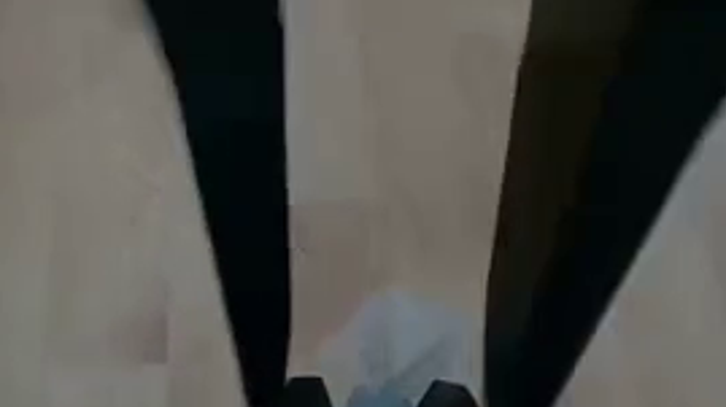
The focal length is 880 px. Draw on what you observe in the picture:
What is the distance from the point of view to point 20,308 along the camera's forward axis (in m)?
0.30

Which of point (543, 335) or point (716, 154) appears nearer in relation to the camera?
point (543, 335)

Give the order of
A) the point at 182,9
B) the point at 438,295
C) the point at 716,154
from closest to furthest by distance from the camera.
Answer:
the point at 182,9 → the point at 438,295 → the point at 716,154

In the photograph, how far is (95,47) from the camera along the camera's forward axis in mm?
366

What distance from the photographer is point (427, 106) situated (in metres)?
0.39

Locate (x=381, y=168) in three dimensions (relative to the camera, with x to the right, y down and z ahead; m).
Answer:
(0.006, -0.014, 0.364)

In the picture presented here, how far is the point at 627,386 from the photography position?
33.5 cm

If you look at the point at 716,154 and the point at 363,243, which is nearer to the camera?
the point at 363,243

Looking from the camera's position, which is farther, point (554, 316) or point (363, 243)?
point (363, 243)

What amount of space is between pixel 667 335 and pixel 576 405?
0.167 feet

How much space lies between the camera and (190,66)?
9.5cm

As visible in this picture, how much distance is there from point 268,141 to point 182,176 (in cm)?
24.9

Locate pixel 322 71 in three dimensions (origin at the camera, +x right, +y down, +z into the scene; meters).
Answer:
(-0.019, -0.057, 0.384)

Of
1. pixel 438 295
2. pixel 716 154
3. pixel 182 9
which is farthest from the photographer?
pixel 716 154

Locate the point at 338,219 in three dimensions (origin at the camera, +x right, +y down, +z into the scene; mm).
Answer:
(-11, 7, 347)

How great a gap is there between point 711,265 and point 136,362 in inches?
9.13

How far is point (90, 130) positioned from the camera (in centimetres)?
34.3

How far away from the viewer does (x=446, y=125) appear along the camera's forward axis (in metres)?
0.38

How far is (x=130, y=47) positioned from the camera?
370mm

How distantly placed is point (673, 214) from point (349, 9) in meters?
0.16

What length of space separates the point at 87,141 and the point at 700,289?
0.25 metres

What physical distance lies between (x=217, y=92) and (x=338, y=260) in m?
0.24

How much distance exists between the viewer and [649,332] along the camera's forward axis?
349 mm
